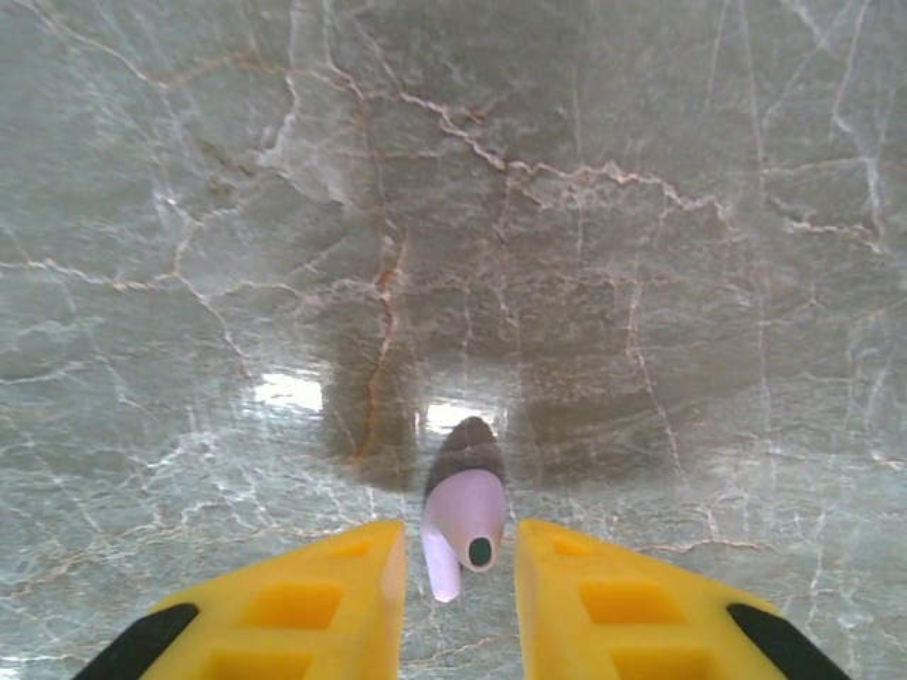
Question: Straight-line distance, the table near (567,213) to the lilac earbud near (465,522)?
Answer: Around 5.2 centimeters

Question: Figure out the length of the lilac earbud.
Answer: Around 2.4 centimeters

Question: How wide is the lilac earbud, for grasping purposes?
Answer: Around 1.5 centimeters

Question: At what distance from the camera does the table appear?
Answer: Around 8.1 centimeters

